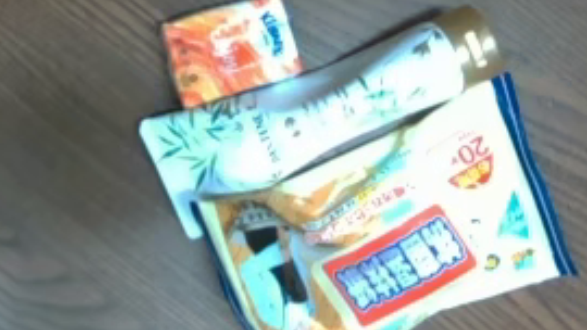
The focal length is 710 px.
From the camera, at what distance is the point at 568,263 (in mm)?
467

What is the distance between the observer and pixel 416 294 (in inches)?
16.54

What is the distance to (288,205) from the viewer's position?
426mm

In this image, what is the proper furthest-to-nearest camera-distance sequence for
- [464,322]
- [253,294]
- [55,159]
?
[464,322], [55,159], [253,294]

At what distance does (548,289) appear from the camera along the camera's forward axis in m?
0.489

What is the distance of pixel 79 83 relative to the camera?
423 mm

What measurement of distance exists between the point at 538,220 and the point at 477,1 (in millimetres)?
144

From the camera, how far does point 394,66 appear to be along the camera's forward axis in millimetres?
408

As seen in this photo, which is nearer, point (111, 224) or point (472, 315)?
point (111, 224)

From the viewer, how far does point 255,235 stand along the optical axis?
394 millimetres

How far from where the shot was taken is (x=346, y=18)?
45.0 cm

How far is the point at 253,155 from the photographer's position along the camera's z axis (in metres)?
0.410

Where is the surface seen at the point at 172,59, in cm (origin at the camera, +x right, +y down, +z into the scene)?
(-7.1, -6.2, 40.5)

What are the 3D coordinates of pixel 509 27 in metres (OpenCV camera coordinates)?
(0.141, -0.091, 0.470)

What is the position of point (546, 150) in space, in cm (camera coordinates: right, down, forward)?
(16.4, -1.1, 48.1)

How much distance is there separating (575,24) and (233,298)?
0.286m

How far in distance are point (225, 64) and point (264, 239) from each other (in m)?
0.103

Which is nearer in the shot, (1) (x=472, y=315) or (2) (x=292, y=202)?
(2) (x=292, y=202)

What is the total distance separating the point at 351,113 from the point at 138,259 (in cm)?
15.9

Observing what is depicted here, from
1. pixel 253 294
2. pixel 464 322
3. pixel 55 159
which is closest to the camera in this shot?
pixel 253 294

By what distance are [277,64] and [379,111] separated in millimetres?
65

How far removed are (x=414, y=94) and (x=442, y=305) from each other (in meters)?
0.125
